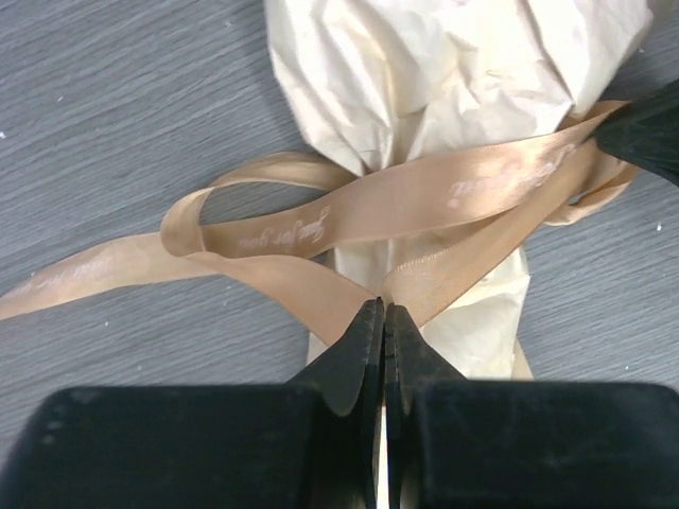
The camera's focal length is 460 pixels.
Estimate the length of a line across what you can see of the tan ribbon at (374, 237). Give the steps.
Actual span ≈ 31.7 cm
Edges: (1, 297), (611, 200)
Span in pixels = √((611 − 1)² + (297 − 200)²) = 618 px
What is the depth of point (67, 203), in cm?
23.5
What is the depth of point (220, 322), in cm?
24.8
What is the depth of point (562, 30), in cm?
14.2
